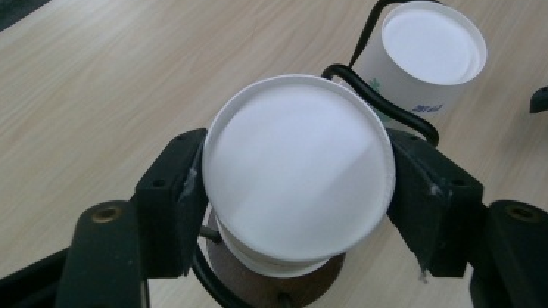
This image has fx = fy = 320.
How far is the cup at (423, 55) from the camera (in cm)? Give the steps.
Real size ≈ 5.1 cm
Opposite edges: (382, 26), (466, 86)
Apparent size = sqrt((466 - 382)^2 + (86 - 26)^2) = 103 px
Depth = focal length * real size / apparent size = 320 * 5.1 / 103 = 15.8 cm
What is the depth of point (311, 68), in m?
0.32
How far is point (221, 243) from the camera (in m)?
0.24
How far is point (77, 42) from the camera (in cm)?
32.4
